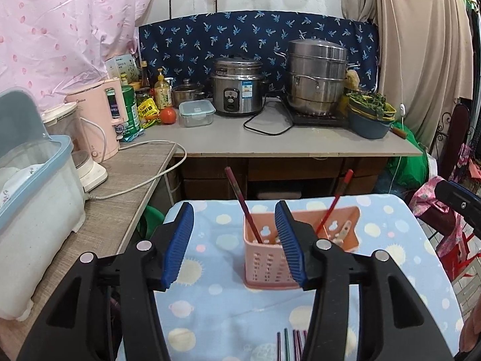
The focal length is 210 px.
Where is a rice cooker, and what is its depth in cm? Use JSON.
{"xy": [239, 83], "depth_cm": 84.6}
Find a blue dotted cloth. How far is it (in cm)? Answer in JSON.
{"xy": [215, 323], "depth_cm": 24.8}
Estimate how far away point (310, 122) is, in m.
0.834
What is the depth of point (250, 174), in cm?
82.6
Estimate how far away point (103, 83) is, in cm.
51.6
